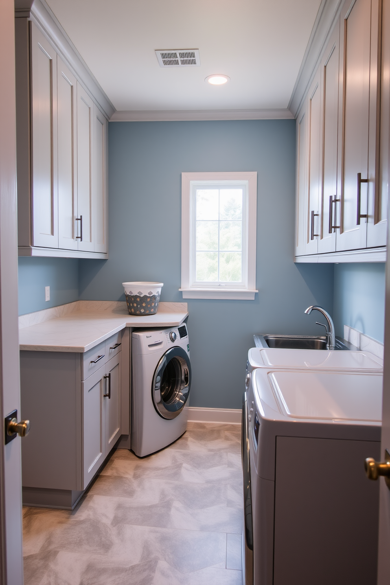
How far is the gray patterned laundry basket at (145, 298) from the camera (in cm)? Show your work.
Edge pixels: (122, 284), (163, 284)
Physical size: about 30.6 cm
Size in the image = 163 - 122 = 41 px
Focal length: about 390 px
Distance = focal length * physical size / size in the image = 390 * 30.6 / 41 = 291.1 cm
